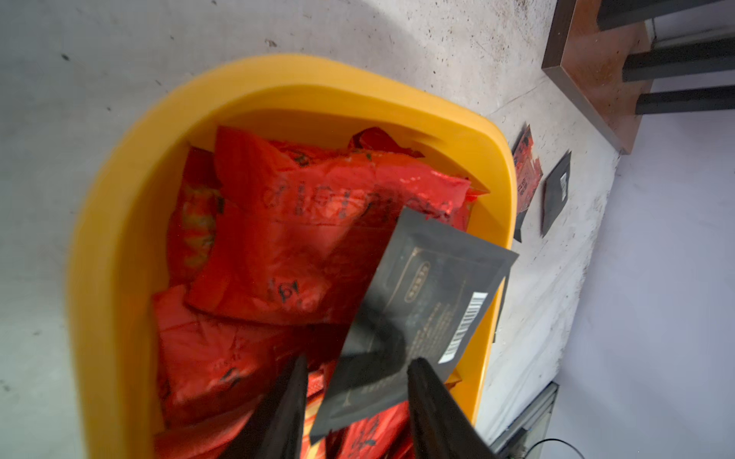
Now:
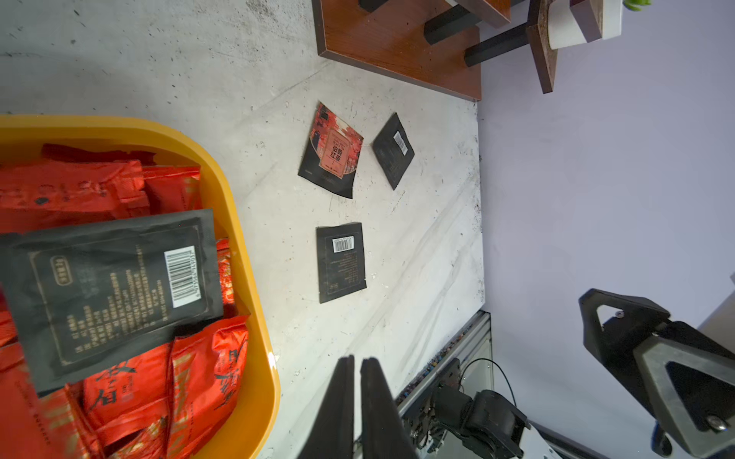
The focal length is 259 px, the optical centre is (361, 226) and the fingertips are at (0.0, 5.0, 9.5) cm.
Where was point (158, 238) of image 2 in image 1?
[480, 273]
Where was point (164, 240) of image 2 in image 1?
[481, 277]
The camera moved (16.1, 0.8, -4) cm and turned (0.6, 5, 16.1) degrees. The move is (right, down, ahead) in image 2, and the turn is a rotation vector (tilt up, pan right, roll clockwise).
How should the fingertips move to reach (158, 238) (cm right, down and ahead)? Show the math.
In image 1: (480, 273)
Lens distortion: small
Corrected for the turn = (480, 273) rotated by (-0.6, -5, -16.1) degrees = (462, 243)
Parallax in x = 462 - 158 = 304 px
Pixels from centre = 462 - 361 = 101 px
Depth = (focal length * move right - pixels from centre * move ahead) / parallax = (259 * 16.1 - 101 * (-4)) / 304 = (4169.9 - (-404)) / 304 = 4573.9 / 304 = 15.0 cm
Right of the camera = (x - centre x) * depth / focal length = (158 - 361) * 15.0 / 259 = -11.8 cm
Down from the camera = (y - centre y) * depth / focal length = (238 - 226) * 15.0 / 259 = 0.7 cm
From the fingertips = (right, down, depth) - fingertips = (-11.8, 0.7, 15.0) - (0.0, 5.0, 9.5) = (-11.8, -4.3, 5.5) cm
Would closing now pinch that exact spot? no
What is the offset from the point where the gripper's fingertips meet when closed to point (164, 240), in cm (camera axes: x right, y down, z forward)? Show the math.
In image 1: (481, 277)
Lens distortion: small
Corrected for the turn = (481, 277) rotated by (-0.6, -5, -16.1) degrees = (464, 247)
Parallax in x = 464 - 164 = 300 px
Pixels from centre = 464 - 361 = 103 px
Depth = (focal length * move right - pixels from centre * move ahead) / parallax = (259 * 16.1 - 103 * (-4)) / 300 = (4169.9 - (-412)) / 300 = 4581.9 / 300 = 15.3 cm
Right of the camera = (x - centre x) * depth / focal length = (164 - 361) * 15.3 / 259 = -11.6 cm
Down from the camera = (y - centre y) * depth / focal length = (240 - 226) * 15.3 / 259 = 0.8 cm
From the fingertips = (right, down, depth) - fingertips = (-11.6, 0.8, 15.3) - (0.0, 5.0, 9.5) = (-11.6, -4.2, 5.8) cm
Would closing now pinch that exact spot? no
